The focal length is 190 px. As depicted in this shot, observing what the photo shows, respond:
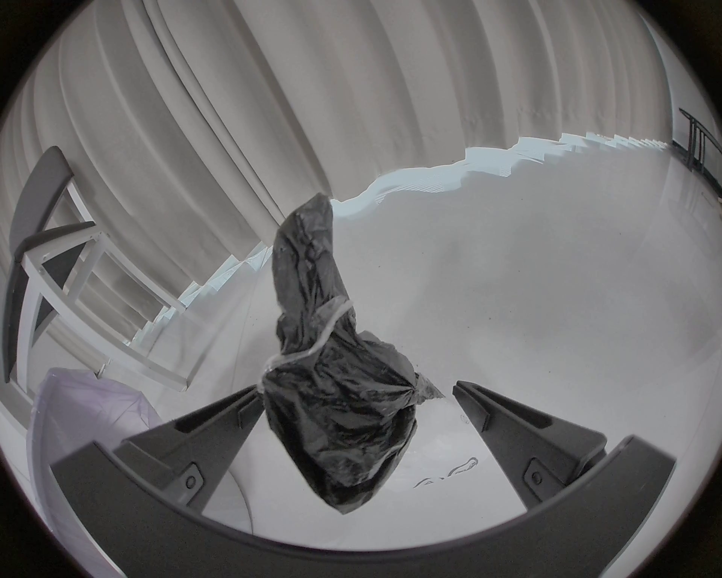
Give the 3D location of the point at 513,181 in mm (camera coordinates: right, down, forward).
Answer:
(343, -241, 331)

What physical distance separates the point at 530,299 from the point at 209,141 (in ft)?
1.961

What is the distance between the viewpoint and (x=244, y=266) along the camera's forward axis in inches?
21.01

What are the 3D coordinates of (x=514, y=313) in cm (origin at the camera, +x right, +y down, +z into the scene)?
(17.1, 2.8, 18.1)

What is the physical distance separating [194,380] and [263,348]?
20.5 cm

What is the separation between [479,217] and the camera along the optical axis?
0.975 feet

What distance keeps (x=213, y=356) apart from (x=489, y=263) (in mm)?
516

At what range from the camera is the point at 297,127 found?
1.113 feet

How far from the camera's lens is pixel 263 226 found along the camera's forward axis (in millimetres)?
432

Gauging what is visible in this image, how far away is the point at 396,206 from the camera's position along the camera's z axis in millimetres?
420

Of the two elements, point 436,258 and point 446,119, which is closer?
point 436,258

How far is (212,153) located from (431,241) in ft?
1.531

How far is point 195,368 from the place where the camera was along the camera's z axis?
0.326 metres

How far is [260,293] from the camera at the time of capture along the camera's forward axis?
398 millimetres

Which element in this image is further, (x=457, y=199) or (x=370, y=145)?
(x=370, y=145)

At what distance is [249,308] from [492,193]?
1.850 feet

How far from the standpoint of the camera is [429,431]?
0.483 feet

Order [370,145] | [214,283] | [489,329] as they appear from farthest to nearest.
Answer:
[214,283] → [370,145] → [489,329]

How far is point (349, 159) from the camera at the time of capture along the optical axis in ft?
1.294

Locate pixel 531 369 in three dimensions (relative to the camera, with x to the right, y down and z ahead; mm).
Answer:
(165, 77, 141)

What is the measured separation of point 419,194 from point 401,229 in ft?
0.455

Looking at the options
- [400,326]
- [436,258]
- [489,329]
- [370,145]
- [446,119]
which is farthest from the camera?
[370,145]

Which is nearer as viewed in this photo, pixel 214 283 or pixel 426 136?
pixel 426 136
